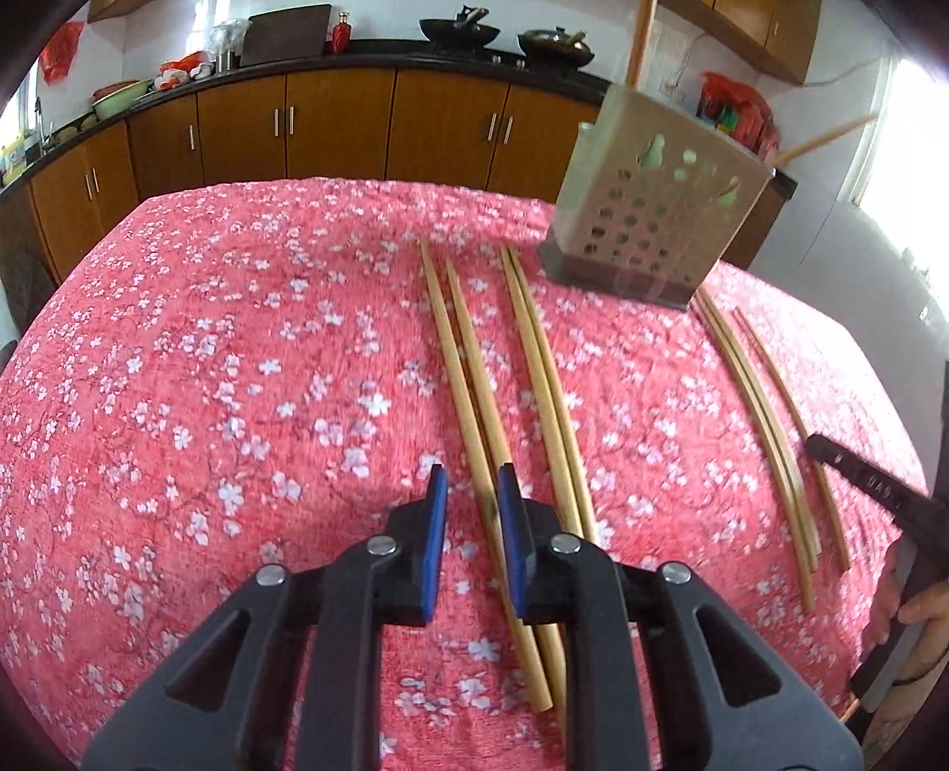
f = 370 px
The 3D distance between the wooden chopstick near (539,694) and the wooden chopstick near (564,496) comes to eight centimetres.
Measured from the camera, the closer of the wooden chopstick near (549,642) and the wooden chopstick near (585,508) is the wooden chopstick near (549,642).
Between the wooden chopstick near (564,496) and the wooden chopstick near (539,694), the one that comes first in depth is the wooden chopstick near (539,694).
